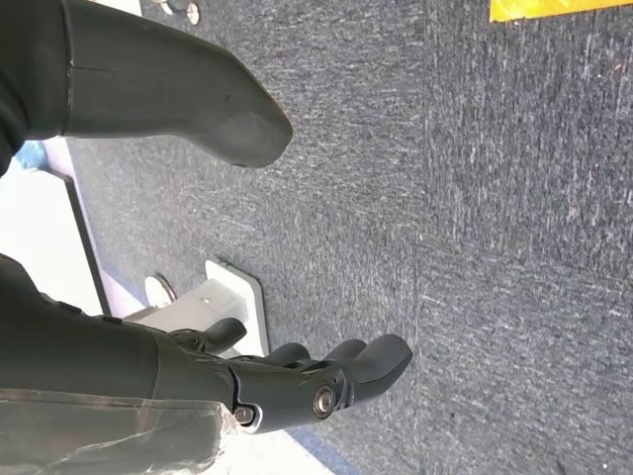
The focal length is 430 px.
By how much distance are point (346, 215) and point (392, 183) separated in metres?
0.124

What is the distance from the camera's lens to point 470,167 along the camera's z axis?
0.593m

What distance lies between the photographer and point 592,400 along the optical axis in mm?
581

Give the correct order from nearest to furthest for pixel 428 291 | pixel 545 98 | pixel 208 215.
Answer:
pixel 545 98 < pixel 428 291 < pixel 208 215

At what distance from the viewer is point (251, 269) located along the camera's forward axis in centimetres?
109.4

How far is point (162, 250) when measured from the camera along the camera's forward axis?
1.503 metres

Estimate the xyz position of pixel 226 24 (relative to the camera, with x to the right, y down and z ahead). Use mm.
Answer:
(-183, -434, 859)

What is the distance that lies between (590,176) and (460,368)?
36.9cm

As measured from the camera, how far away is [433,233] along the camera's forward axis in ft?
2.200

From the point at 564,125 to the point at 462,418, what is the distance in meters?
0.508

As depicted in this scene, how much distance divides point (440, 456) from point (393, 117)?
2.084ft

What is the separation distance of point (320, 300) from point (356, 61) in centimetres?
48.6

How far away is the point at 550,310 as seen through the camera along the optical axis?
1.903 ft

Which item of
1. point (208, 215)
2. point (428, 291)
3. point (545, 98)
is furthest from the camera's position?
point (208, 215)

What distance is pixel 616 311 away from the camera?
1.723ft

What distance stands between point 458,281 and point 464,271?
0.022 m

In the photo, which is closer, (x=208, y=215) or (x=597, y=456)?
(x=597, y=456)

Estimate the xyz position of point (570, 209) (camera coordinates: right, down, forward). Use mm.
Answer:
(300, -33, 524)

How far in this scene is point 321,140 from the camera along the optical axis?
2.540ft

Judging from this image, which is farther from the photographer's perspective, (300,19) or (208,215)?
(208,215)

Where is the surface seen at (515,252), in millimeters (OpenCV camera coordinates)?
(266, 21, 589)

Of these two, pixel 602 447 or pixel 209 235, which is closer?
pixel 602 447

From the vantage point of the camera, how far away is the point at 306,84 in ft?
2.489
